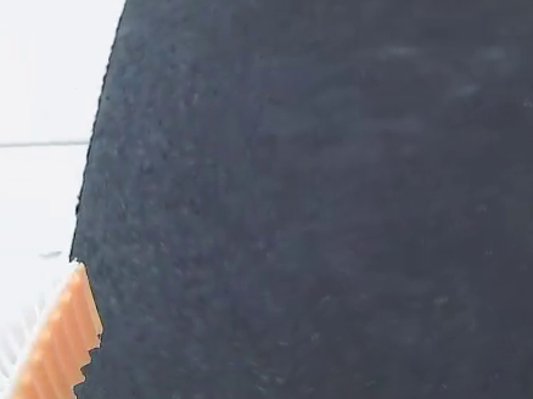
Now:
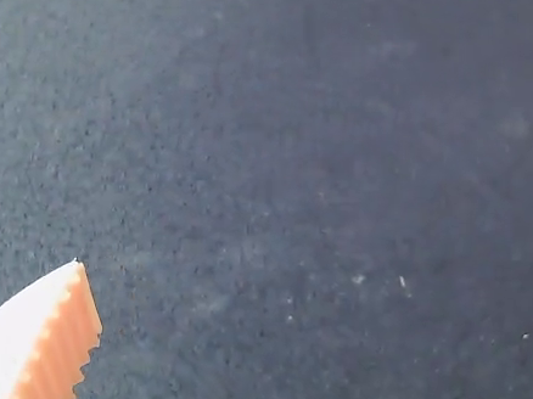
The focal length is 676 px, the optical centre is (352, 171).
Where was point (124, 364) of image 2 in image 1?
[390, 128]
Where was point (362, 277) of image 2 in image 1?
out of view
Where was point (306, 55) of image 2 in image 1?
out of view
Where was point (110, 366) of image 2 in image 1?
[376, 130]
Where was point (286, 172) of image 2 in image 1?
[516, 5]
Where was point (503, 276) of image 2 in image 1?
out of view
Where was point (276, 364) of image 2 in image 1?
[520, 135]
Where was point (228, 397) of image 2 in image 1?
[482, 157]
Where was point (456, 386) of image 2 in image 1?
out of view
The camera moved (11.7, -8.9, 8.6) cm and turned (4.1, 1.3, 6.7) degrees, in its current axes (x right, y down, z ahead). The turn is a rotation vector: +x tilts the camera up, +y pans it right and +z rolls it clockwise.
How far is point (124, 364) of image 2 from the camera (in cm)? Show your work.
Same point in image 1: (390, 128)
Lens distortion: too large to triangulate
Depth ≈ 28.6 cm
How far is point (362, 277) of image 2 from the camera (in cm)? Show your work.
Same point in image 1: out of view, so can't triangulate
Depth ≈ 30.2 cm
